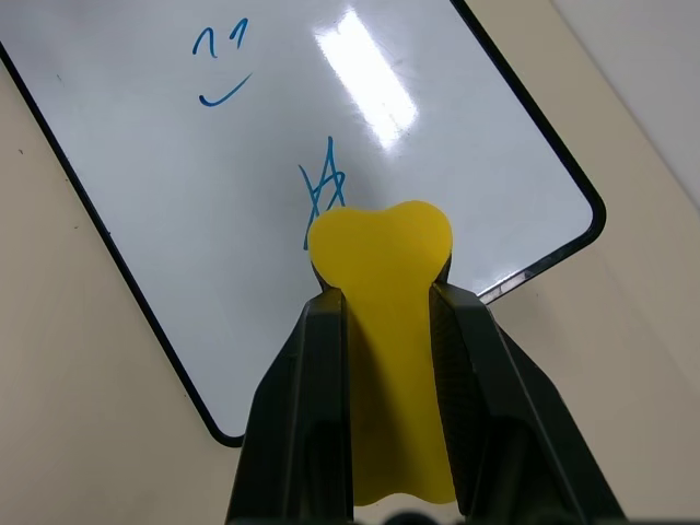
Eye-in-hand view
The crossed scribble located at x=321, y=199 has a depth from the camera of 0.194 m.
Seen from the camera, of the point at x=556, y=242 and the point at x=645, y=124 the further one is the point at x=645, y=124.
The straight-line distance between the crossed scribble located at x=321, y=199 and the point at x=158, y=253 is 0.084 m.
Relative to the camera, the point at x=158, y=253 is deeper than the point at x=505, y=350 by 0.137 m.
